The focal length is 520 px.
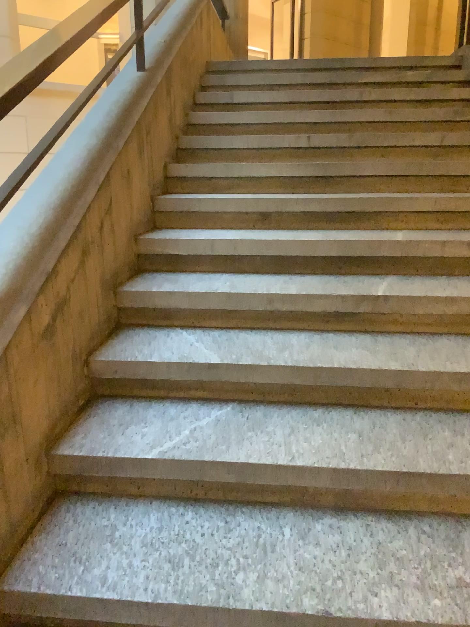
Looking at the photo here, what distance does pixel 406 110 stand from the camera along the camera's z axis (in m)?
3.29

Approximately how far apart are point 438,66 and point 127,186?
305cm

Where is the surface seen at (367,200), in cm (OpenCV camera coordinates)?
(65, -51, 253)

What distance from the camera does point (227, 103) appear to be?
3.56m

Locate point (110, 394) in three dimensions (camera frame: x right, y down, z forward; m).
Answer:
(-0.42, 0.30, 1.76)

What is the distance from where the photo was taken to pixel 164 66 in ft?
9.36

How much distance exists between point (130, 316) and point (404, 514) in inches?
47.0

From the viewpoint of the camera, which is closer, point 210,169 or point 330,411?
point 330,411

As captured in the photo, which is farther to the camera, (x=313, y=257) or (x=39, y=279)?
(x=313, y=257)

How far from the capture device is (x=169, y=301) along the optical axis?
202cm

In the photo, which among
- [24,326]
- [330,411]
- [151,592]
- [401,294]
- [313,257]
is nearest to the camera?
[151,592]

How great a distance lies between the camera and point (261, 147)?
306cm

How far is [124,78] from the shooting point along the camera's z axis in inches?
107

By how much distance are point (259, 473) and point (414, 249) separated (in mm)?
1207

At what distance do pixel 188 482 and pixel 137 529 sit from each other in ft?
0.61

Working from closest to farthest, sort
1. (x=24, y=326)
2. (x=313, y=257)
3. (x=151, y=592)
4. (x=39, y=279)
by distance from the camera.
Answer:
1. (x=151, y=592)
2. (x=24, y=326)
3. (x=39, y=279)
4. (x=313, y=257)

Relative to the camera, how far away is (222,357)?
5.55 ft

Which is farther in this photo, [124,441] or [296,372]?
[296,372]

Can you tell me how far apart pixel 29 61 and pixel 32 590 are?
142cm

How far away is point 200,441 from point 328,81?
317 cm

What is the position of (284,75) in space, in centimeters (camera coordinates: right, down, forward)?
(37, -170, 386)

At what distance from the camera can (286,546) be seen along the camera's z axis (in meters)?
1.28

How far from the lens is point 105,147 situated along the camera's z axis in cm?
206
